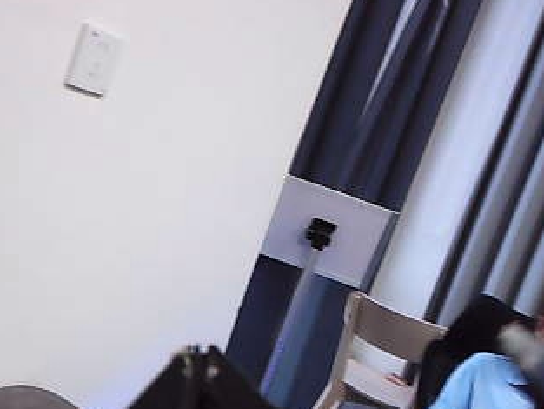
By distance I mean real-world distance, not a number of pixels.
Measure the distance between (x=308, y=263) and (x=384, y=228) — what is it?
20.0 cm

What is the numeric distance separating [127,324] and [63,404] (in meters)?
0.192

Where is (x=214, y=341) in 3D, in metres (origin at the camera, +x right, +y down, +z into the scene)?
(-0.114, 0.275, 1.567)

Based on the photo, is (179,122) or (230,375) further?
(179,122)

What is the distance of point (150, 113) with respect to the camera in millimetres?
1156

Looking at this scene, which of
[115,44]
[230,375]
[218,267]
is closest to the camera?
[230,375]

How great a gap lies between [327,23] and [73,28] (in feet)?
2.207

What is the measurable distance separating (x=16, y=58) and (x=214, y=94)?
1.422ft

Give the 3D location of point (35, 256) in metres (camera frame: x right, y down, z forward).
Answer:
(-0.320, 0.071, 1.046)

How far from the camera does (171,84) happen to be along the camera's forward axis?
1.179 meters

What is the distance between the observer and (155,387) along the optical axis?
11.1 cm

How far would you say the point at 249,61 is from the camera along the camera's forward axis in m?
1.340

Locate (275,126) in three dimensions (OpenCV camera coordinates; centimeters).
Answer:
(0.6, -14.8, 149.5)

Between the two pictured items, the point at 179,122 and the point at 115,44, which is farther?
the point at 179,122

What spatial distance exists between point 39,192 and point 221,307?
61.9 centimetres

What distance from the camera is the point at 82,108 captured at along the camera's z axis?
103.0 centimetres

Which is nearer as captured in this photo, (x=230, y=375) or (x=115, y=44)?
(x=230, y=375)

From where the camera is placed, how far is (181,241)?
53.16 inches

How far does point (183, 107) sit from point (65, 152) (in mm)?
255

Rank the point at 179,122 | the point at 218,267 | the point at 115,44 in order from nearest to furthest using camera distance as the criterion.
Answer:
1. the point at 115,44
2. the point at 179,122
3. the point at 218,267

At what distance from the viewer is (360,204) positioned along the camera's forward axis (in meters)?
1.885

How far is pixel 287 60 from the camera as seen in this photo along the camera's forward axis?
57.20 inches

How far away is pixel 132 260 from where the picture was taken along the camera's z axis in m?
1.243
